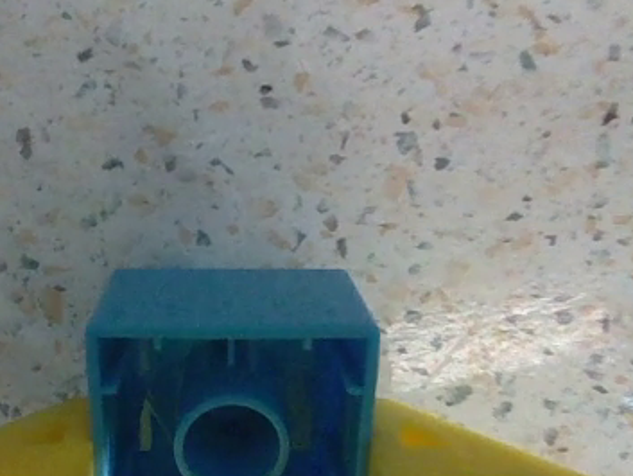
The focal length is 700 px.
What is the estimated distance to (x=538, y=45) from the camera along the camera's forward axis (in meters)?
0.104

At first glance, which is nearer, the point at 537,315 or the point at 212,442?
the point at 212,442

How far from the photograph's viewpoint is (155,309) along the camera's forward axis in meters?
0.090

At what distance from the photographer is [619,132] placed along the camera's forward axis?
4.31 inches

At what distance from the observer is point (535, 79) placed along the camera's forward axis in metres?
0.105

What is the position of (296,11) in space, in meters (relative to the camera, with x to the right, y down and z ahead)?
(-0.003, -0.032, 0.096)

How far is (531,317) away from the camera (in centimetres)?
11.5

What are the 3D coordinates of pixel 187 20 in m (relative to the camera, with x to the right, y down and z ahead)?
(-0.018, -0.030, 0.094)

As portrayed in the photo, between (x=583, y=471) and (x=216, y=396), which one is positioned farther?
(x=583, y=471)

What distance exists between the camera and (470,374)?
0.381ft

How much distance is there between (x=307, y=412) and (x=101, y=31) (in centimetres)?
6.0

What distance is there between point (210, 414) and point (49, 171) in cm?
4.1

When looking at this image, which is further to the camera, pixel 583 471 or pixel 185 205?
pixel 583 471

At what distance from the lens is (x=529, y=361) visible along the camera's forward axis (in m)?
0.117

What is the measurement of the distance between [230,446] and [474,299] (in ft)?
0.145

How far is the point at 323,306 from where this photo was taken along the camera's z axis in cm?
9.4

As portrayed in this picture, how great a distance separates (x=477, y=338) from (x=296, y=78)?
0.050 meters

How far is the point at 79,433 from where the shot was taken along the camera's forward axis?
0.079m

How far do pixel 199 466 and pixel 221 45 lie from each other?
0.185ft

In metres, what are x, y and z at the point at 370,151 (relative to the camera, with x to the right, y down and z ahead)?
(0.008, -0.013, 0.103)
